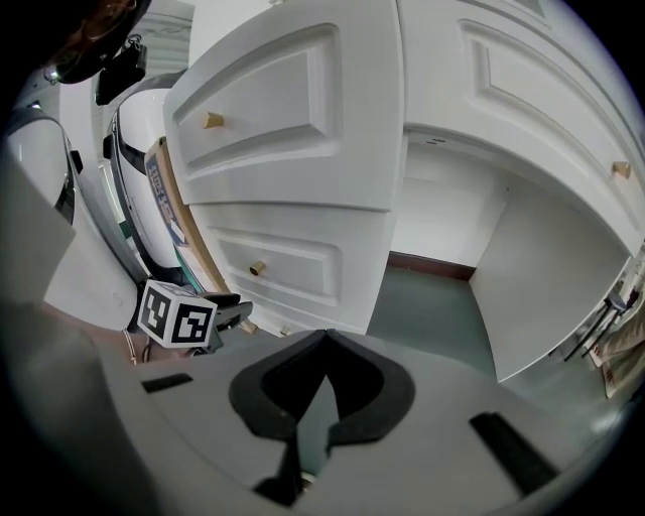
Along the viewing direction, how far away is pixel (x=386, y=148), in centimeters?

9.9 centimeters

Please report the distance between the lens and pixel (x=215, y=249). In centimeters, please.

30.3 centimeters

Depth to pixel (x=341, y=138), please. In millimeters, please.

105 millimeters

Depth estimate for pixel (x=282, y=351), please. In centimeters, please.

7.5 centimeters

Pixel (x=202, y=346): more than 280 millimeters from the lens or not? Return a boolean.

False

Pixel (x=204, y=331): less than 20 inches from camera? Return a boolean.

True

